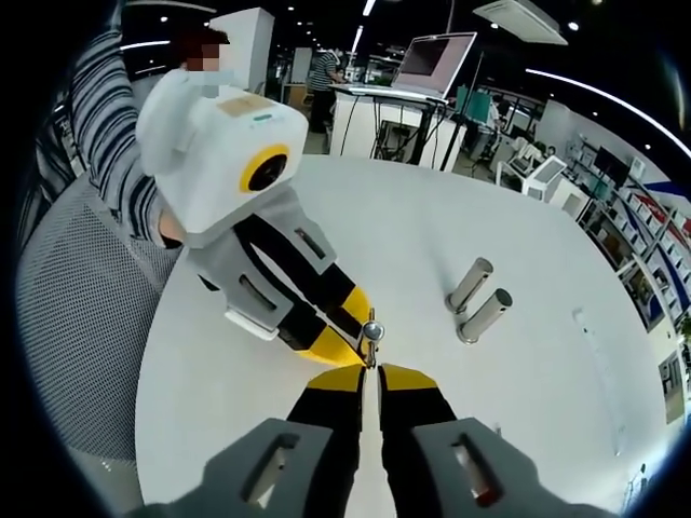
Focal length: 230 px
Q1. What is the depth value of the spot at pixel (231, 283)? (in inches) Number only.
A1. 4.2

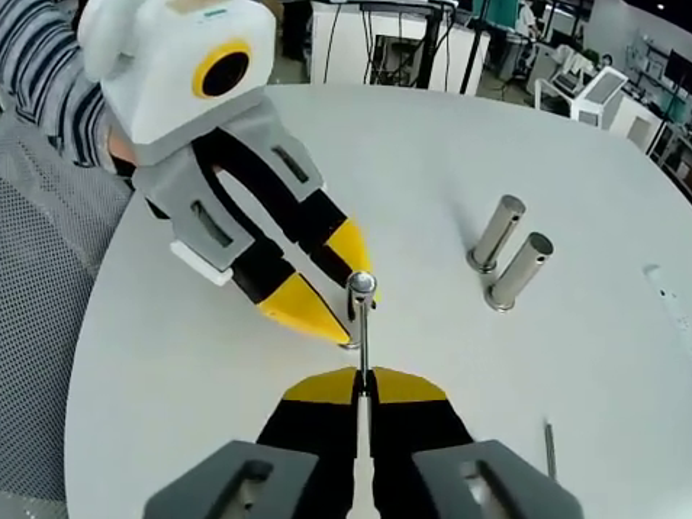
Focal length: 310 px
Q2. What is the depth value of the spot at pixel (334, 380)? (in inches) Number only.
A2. 4.0

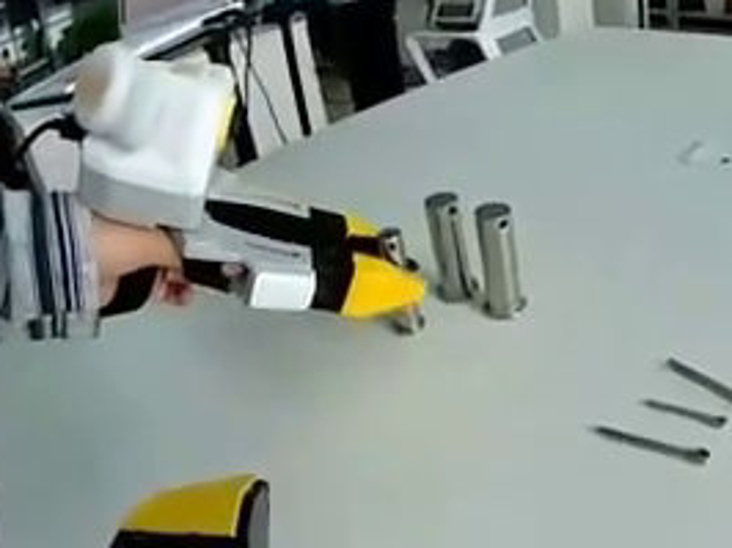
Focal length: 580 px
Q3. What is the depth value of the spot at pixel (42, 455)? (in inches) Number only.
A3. 12.1

